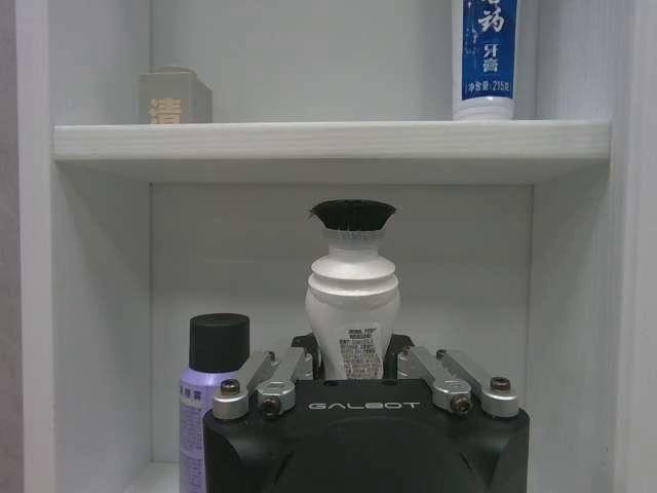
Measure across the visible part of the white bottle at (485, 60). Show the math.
True size ≈ 3.2 cm
Endpoints: (453, 60), (515, 60)
Size in the image = 515 − 453 = 62 px
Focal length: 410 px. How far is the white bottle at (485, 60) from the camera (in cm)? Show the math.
Depth = focal length × true size / size in the image = 410 × 3.2 / 62 = 21.2 cm
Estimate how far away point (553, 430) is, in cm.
22.7
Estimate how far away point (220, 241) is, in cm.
28.6
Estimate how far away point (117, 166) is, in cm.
21.7
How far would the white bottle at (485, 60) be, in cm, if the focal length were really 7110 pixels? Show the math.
Depth = focal length × true size / size in the image = 7110 × 3.2 / 62 = 367.0 cm
